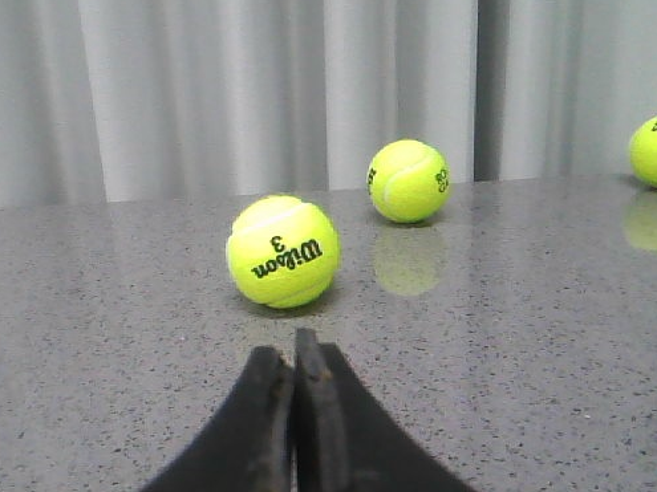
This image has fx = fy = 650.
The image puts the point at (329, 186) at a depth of 66.8 centimetres.
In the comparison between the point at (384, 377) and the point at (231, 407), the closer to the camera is the point at (231, 407).
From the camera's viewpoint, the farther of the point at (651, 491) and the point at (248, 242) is the point at (248, 242).
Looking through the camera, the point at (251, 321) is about 38.1 centimetres away.
